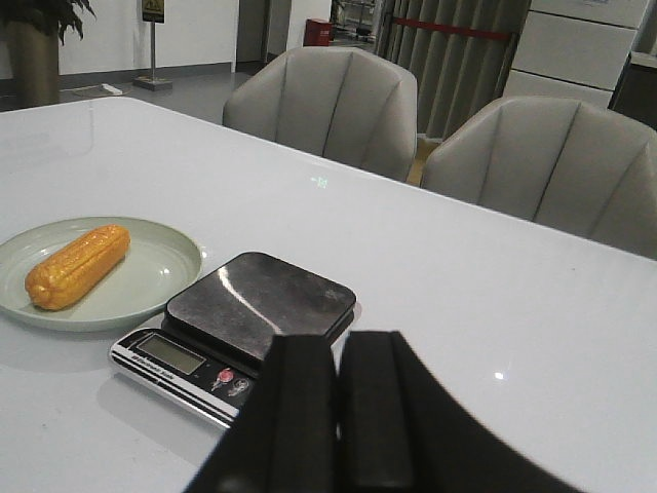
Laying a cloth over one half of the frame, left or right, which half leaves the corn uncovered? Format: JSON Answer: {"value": "right"}
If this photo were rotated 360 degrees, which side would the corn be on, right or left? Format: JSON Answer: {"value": "left"}
